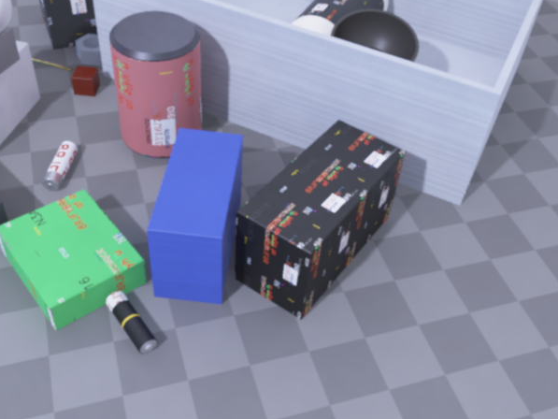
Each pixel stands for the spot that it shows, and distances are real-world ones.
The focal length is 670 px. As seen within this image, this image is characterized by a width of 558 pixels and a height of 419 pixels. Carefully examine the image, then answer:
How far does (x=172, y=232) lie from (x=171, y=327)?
3.09 inches

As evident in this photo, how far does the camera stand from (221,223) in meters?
0.46

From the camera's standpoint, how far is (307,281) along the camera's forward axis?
1.531ft

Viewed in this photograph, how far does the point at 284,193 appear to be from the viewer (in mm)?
483

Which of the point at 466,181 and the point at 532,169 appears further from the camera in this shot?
the point at 532,169

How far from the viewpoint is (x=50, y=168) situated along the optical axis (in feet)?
1.89

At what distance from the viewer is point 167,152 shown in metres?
0.60

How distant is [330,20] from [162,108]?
0.21m

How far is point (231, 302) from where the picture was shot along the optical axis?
1.659 feet

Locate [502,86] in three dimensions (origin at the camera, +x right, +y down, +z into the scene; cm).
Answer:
(17.3, -9.5, 51.9)

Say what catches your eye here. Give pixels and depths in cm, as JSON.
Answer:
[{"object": "block", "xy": [85, 80], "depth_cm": 65.7}, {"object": "nut", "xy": [89, 50], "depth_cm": 69.6}, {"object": "can", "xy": [156, 79], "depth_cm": 54.8}]

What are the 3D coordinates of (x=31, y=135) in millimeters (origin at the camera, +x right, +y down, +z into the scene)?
(-228, -68, 623)

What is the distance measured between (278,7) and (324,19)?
6.50 inches

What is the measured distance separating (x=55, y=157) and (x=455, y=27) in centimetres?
46.3

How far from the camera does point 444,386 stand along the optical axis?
1.533 feet

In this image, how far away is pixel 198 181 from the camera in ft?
1.60
